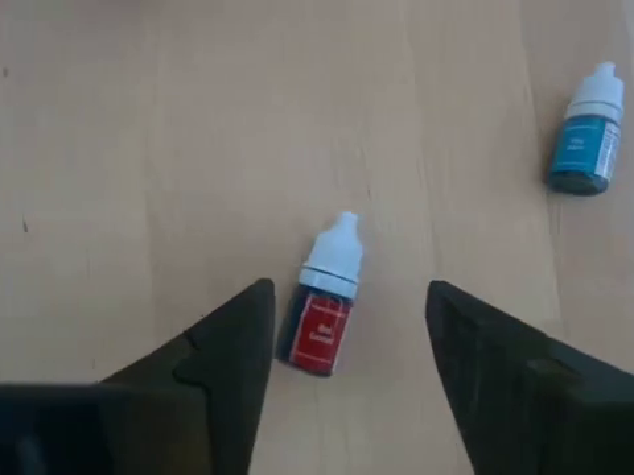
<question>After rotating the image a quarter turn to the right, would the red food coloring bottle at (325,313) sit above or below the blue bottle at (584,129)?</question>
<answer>above</answer>
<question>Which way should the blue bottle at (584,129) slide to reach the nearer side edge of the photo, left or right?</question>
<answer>right</answer>
